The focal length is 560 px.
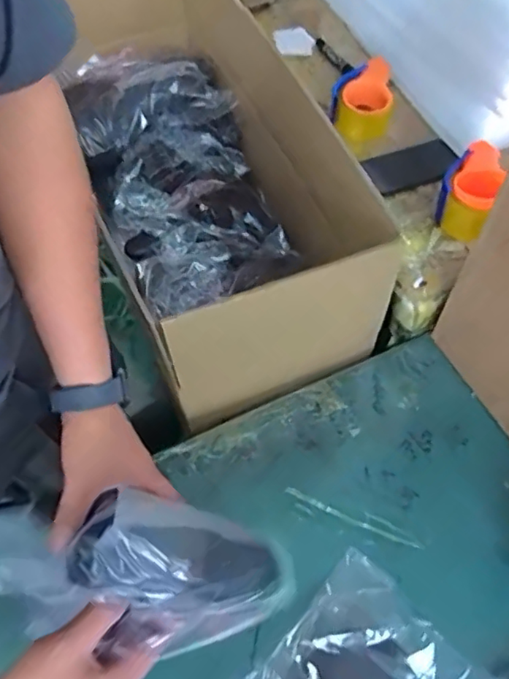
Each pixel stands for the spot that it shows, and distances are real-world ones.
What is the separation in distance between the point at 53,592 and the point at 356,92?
2.736 ft

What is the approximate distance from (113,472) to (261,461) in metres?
0.28

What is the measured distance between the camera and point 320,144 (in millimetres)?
805

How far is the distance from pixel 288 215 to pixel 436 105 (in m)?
0.30

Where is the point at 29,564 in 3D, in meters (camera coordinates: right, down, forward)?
(-0.196, 0.196, 0.481)

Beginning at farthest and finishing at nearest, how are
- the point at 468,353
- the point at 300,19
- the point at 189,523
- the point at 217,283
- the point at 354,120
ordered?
the point at 300,19
the point at 354,120
the point at 217,283
the point at 468,353
the point at 189,523

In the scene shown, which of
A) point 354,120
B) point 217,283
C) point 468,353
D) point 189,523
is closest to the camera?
point 189,523

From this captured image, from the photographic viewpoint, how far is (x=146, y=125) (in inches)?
39.35

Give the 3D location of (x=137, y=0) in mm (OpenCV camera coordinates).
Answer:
(-221, -640, 1088)

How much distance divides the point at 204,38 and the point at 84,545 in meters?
1.00

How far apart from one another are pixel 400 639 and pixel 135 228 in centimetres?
71.7

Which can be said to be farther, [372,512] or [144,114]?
[144,114]

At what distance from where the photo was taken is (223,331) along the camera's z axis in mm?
838

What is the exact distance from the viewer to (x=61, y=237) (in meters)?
0.43

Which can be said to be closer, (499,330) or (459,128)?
(499,330)

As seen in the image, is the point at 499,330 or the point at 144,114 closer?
the point at 499,330

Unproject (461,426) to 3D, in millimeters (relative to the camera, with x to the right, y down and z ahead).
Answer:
(271, 114, 736)

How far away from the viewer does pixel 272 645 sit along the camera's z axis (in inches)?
23.11

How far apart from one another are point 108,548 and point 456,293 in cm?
52.5

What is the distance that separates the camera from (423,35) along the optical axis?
90.8 centimetres

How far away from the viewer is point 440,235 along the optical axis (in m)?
0.78

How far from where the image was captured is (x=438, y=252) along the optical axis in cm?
78.1

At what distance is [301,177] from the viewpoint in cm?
90.6
